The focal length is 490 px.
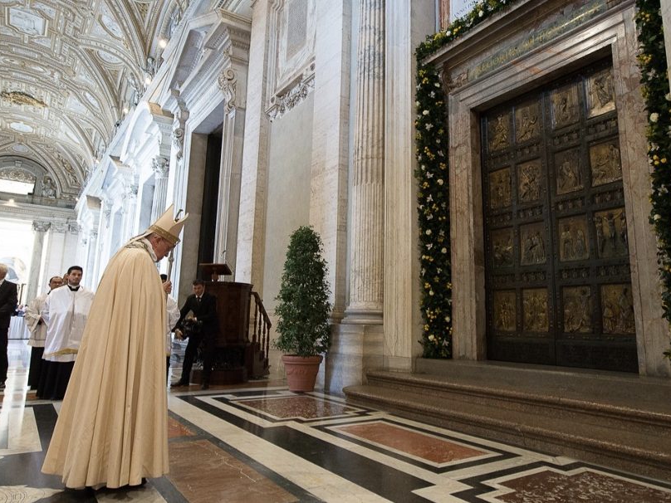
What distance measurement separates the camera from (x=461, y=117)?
6004 millimetres

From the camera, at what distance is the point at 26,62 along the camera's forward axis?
2168 cm

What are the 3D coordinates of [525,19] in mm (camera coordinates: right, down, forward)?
(2044, -2497, 5150)

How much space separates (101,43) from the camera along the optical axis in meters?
20.1

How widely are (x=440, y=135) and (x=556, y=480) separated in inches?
172

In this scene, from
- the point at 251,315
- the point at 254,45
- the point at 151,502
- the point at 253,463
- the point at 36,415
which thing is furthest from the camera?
the point at 254,45

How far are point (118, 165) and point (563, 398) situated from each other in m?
18.9

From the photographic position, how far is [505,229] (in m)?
5.58

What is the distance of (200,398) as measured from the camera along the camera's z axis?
5.18 meters

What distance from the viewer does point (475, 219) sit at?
5.71 m

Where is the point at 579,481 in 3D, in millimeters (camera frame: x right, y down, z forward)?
(1275, 1204, 2490)

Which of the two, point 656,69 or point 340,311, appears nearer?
point 656,69

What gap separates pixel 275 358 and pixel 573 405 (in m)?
4.68

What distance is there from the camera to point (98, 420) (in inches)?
86.9

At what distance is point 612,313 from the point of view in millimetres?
4457

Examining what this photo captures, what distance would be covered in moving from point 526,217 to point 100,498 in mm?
4708

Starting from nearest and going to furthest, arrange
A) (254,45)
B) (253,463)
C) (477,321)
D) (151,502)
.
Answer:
1. (151,502)
2. (253,463)
3. (477,321)
4. (254,45)

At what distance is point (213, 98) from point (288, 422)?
9366mm

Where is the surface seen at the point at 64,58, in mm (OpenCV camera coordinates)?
(-11663, -8328, 21512)

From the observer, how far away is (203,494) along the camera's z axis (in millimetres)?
2310

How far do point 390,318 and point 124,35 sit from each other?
18.2 meters

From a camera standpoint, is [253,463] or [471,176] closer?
[253,463]
